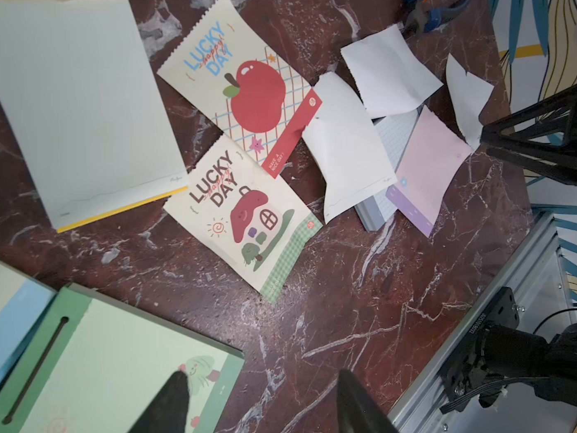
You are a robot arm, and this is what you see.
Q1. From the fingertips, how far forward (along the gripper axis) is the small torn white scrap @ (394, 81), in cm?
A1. 27.0

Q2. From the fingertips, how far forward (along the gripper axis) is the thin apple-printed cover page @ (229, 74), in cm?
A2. 19.9

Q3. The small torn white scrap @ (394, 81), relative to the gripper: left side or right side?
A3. right

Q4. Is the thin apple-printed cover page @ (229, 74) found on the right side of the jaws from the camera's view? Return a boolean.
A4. false

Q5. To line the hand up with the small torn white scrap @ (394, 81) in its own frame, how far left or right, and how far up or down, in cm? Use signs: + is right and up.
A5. [14.5, 8.1]

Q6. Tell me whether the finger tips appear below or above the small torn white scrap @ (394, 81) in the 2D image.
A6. below

